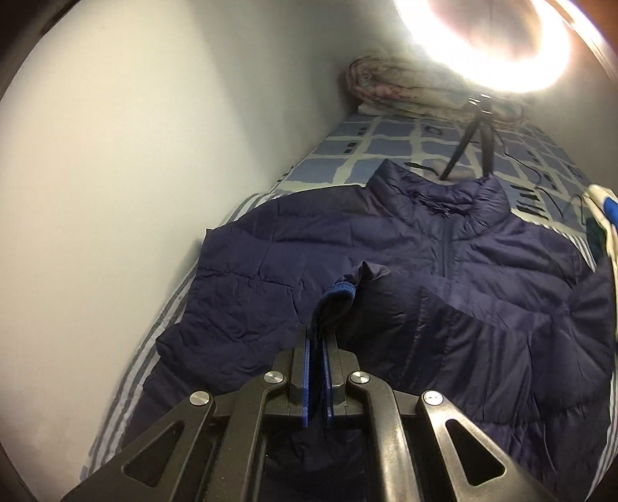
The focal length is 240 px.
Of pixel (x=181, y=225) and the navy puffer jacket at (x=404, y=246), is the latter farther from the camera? No
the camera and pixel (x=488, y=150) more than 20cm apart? Yes
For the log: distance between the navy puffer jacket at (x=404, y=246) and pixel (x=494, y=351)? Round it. 15cm
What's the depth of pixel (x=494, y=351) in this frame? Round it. 15cm
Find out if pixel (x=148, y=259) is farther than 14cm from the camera Yes
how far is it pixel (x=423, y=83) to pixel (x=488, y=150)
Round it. 55cm
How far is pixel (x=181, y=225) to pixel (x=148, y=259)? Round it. 8cm
